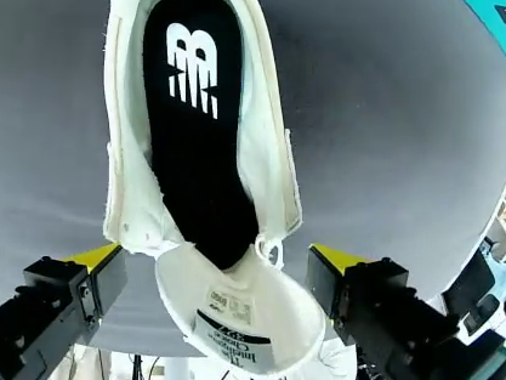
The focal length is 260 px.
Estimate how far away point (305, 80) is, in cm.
19.3
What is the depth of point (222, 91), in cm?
15.0
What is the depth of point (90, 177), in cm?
20.8
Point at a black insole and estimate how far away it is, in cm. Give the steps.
Location: (199, 125)
Edge pixels: (150, 134), (237, 127)
Size in pixels = √((237 − 150)² + (134 − 127)²) = 87 px
True size ≈ 5.7 cm
Distance from the camera = focal length × true size ÷ size in pixels = 260 × 5.7 ÷ 87 = 17.0 cm
